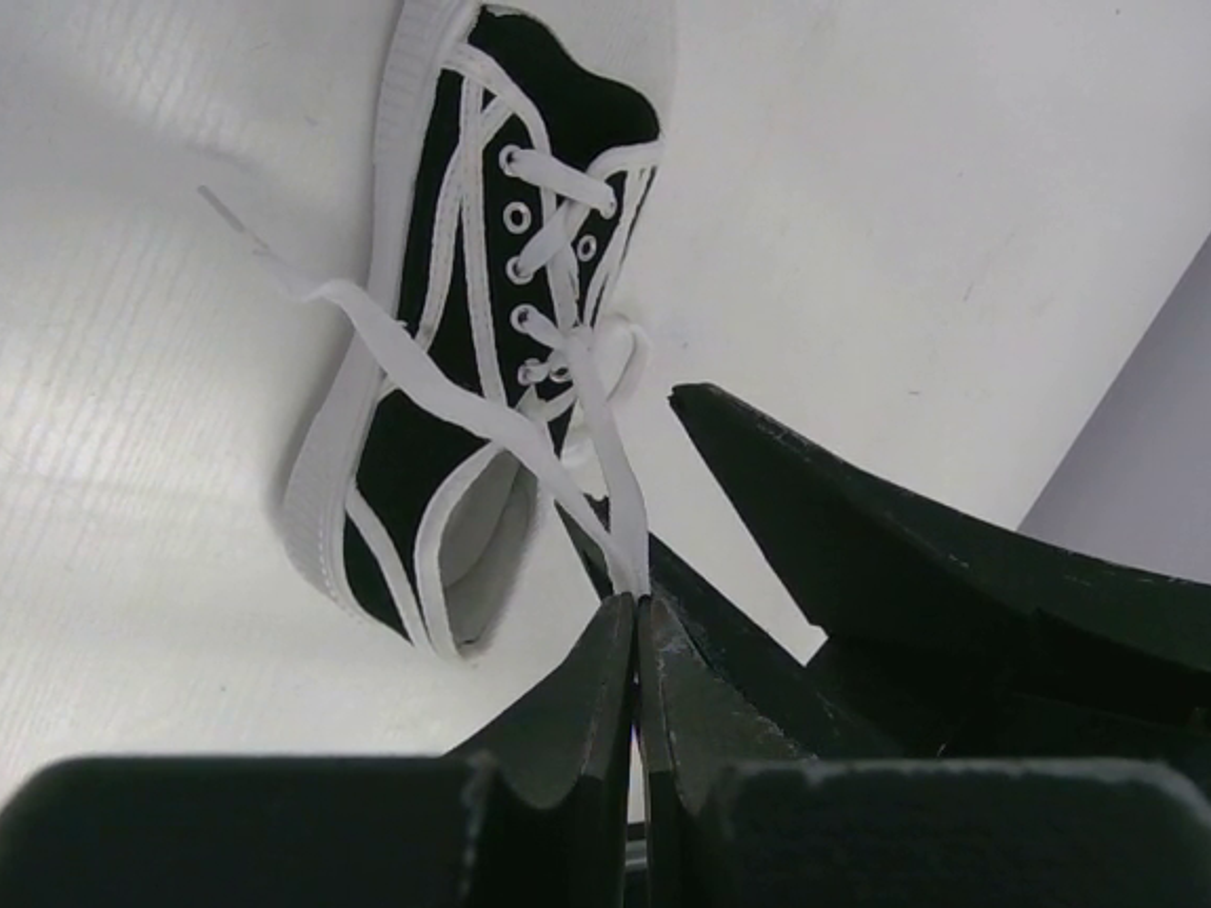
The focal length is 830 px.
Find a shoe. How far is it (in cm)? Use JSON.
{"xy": [519, 114], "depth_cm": 23.4}
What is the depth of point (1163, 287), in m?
0.674
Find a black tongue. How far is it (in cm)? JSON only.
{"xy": [592, 114], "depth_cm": 25.5}
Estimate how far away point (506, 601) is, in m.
0.282
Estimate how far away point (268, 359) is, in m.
0.272
